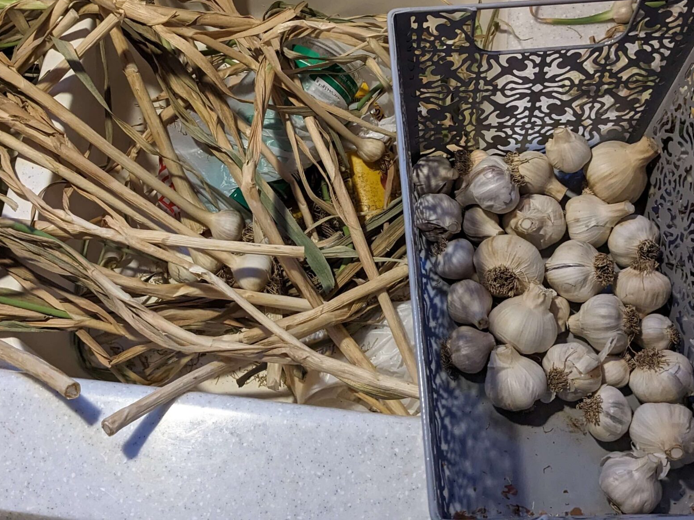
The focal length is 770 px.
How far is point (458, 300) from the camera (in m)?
0.574
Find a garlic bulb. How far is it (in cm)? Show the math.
Location: (619, 169)
Edges: (593, 191), (655, 142)
Size in the image = √((655 − 593)² + (191 − 142)²) = 79 px
True size ≈ 6.0 cm
Distance = focal length × true size ÷ size in the image = 770 × 6.0 ÷ 79 = 58.5 cm
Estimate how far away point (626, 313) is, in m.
0.571
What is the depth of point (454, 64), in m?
0.569
